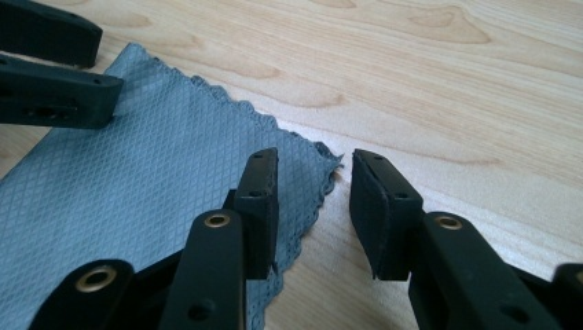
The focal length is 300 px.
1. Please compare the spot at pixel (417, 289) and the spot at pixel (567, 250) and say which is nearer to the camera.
the spot at pixel (417, 289)
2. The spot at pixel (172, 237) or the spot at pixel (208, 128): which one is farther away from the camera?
the spot at pixel (208, 128)
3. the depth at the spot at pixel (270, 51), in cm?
14.7 cm
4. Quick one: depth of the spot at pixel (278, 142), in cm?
11.7 cm
